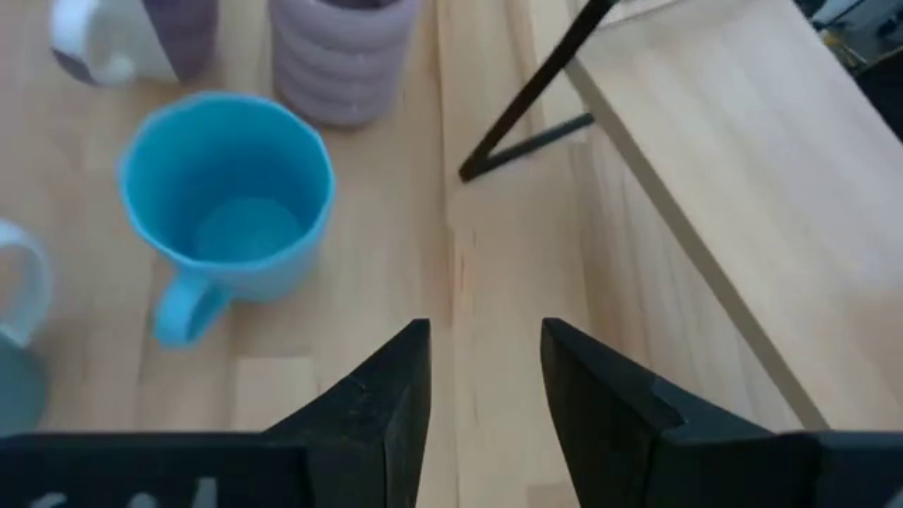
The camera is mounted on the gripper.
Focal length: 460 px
[request] Wiping the photo from its left edge toward its right edge, which gets reached sooner, the blue mug @ (227, 168) or the teal mug @ (26, 373)?
[reply] the teal mug
[request] Suppose the image is rotated 180 degrees. Which of the blue mug @ (227, 168) or the teal mug @ (26, 373) would end up nearer the top edge?
[reply] the teal mug
[request] After flipping this image so top swaps with bottom, is the blue mug @ (227, 168) on the right or left?
[reply] left
[request] If the photo is rotated 90 degrees clockwise, which ends up farther left: the blue mug @ (227, 168) or the teal mug @ (26, 373)?
[reply] the teal mug
